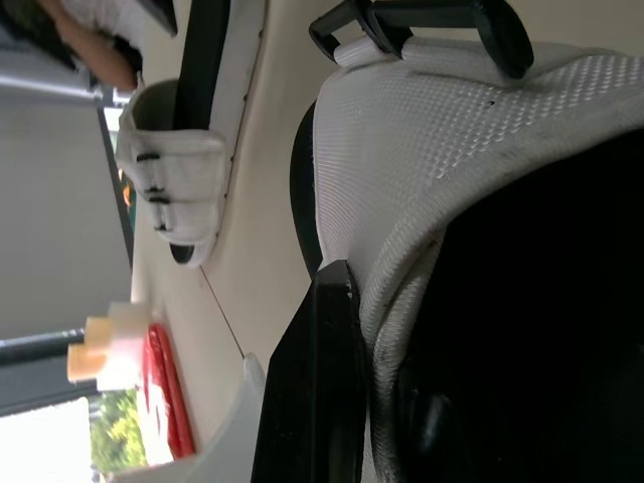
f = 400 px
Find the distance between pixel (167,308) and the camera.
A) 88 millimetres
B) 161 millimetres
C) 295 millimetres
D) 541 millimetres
D)

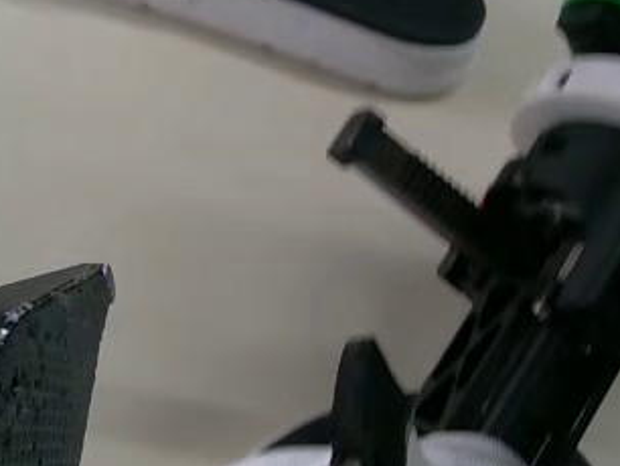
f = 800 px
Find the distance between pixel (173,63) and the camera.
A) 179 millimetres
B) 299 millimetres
B)

